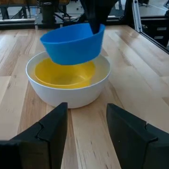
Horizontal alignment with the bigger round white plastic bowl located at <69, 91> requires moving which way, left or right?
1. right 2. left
2
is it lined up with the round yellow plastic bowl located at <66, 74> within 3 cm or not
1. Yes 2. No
2
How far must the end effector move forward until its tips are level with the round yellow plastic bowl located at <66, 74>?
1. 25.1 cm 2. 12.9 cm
1
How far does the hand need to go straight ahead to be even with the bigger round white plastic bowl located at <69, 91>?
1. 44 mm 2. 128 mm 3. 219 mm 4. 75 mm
2
